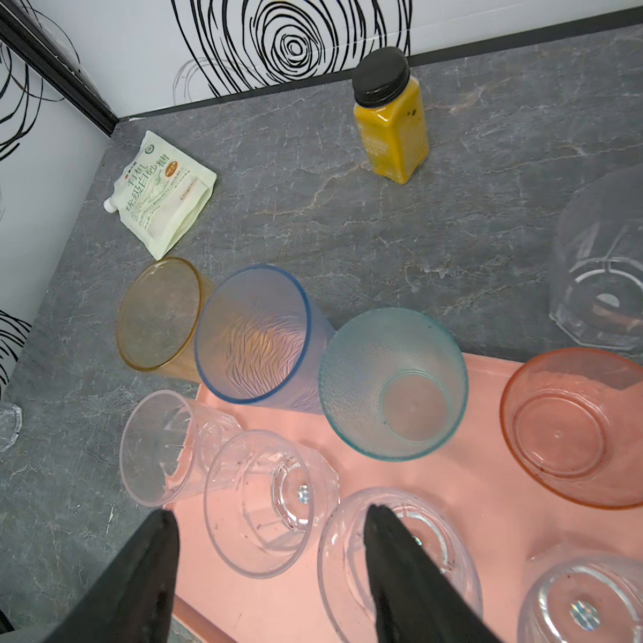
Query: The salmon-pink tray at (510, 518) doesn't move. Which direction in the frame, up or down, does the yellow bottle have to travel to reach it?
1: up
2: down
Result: 2: down
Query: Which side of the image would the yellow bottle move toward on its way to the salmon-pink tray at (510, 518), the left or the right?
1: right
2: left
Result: 1: right
